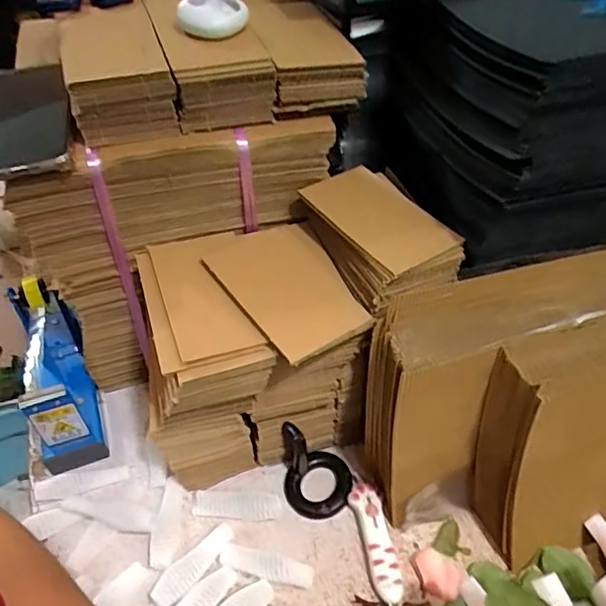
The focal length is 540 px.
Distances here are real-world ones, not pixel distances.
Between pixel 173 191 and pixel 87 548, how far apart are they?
350mm

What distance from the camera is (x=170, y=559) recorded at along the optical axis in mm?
498

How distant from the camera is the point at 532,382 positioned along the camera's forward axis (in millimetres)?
413

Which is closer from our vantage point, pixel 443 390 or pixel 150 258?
pixel 443 390

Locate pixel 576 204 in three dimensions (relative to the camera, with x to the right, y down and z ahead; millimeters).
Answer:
(217, -78, 429)

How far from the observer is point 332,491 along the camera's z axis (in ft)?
1.84

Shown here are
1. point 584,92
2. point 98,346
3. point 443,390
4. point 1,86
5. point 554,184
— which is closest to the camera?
point 584,92

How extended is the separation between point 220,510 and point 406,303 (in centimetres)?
28.9

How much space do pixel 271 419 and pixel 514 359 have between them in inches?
8.97

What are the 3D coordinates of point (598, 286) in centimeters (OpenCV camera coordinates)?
(24.3, -1.4, 44.5)

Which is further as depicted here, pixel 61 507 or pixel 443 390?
pixel 61 507

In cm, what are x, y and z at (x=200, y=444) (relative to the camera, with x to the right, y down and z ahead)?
(-9.6, 13.2, 50.5)

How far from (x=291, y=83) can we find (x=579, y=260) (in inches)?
11.12

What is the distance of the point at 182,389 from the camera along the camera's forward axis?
1.362 feet

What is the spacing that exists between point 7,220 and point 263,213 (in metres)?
2.30

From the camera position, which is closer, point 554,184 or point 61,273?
point 554,184

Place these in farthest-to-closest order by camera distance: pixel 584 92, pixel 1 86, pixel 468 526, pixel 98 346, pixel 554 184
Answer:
pixel 98 346
pixel 468 526
pixel 1 86
pixel 554 184
pixel 584 92

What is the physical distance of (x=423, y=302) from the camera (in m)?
0.42

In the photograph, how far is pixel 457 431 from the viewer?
48.4 centimetres

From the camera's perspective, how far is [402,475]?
493mm

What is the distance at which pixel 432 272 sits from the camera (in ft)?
1.52

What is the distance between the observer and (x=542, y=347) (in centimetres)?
43.2

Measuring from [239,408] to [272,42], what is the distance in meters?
0.35
